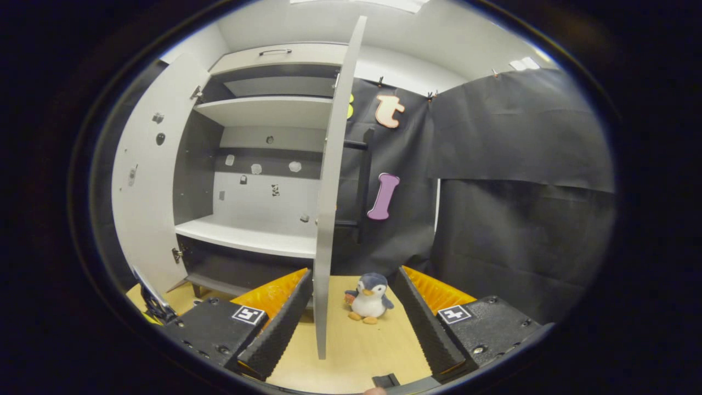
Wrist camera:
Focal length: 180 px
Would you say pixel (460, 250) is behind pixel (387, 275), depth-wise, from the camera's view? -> No
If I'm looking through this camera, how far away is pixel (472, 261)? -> About 696 millimetres
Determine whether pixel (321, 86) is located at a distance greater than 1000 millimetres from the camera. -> No
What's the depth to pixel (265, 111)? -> About 422 millimetres
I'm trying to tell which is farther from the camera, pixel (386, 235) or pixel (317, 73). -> Pixel (386, 235)
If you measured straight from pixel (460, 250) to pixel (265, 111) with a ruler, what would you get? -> About 1108 millimetres
